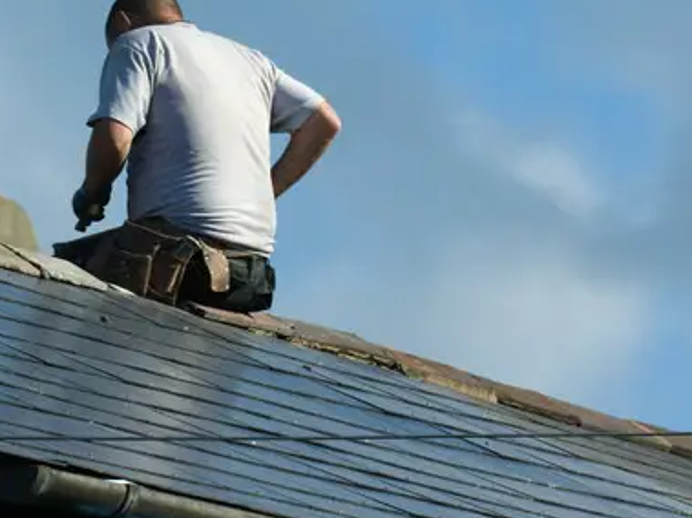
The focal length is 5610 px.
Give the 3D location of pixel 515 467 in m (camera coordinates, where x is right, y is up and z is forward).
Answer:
(0.66, -0.81, 21.78)

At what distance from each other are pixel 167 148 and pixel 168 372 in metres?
3.28

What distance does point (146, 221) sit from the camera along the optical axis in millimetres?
24009

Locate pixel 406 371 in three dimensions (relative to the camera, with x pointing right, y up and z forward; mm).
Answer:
(278, -519, 25957)

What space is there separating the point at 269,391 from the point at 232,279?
3.04 metres

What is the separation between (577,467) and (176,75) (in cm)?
235

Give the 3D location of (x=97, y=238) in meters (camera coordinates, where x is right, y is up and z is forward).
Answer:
(-1.10, 0.09, 24.74)

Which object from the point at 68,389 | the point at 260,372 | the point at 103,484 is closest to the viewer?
the point at 103,484

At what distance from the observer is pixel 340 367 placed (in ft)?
79.4

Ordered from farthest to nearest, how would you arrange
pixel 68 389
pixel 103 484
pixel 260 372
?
pixel 260 372, pixel 68 389, pixel 103 484

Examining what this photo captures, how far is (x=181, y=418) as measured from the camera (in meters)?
18.4

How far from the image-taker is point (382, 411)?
72.8 ft

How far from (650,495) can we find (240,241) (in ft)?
6.91

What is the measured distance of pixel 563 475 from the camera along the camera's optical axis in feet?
73.4

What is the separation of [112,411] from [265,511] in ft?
6.61

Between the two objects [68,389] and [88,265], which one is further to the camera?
[88,265]

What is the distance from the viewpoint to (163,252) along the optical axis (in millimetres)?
23875

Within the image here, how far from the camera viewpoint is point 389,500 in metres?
18.0

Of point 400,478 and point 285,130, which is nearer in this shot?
point 400,478

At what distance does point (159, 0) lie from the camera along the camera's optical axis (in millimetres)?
24074

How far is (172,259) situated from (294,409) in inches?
136

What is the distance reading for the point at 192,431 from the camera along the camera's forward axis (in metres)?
18.0

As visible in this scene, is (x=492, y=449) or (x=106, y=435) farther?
(x=492, y=449)
